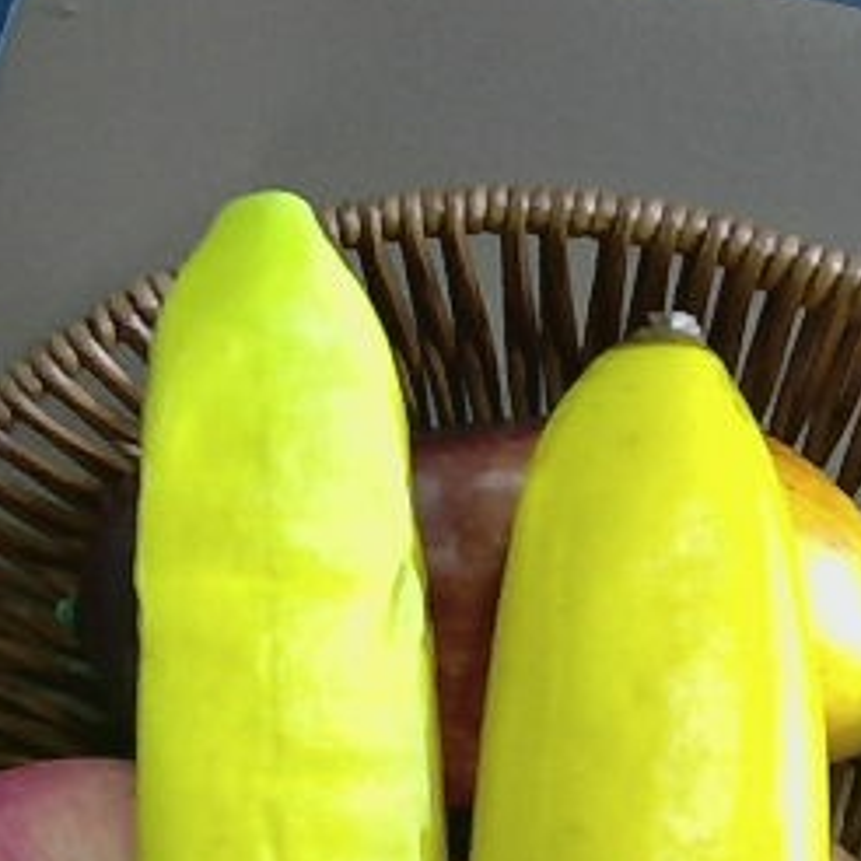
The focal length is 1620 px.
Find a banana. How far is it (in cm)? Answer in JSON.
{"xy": [285, 712], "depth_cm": 18.1}
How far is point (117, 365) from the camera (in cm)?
24.2
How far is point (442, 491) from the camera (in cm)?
22.0
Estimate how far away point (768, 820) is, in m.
0.175
